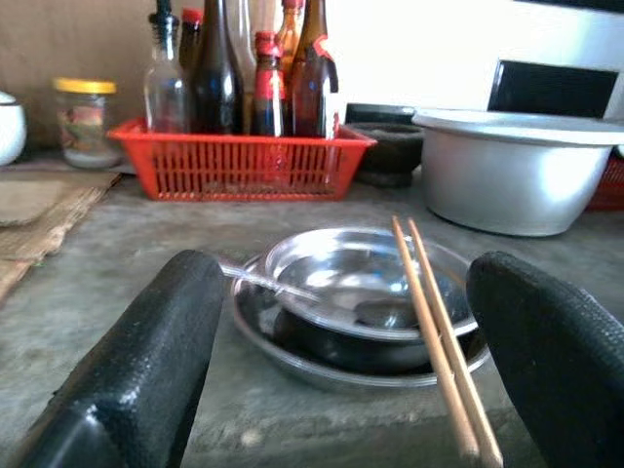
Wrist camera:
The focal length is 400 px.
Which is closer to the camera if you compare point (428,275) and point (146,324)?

Of point (428,275) and point (146,324), the lower depth value goes to point (146,324).

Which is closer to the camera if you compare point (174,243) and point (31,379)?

Of point (174,243) and point (31,379), the lower depth value goes to point (31,379).

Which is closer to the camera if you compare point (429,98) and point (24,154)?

Of point (429,98) and point (24,154), the lower depth value goes to point (24,154).

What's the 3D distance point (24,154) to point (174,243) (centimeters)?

As the crow flies, point (24,154) to point (174,243) is 41.0 centimetres.

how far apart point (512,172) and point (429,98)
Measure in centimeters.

Point (512,172) and point (429,98) sit about 37.5 centimetres from each other.

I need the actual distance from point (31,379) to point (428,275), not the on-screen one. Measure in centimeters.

The 3D distance between point (31,379) and point (428,275) comes to 22.2 centimetres.

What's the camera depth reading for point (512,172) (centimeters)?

Relative to the camera, point (512,172) sits at a depth of 41.8 centimetres.

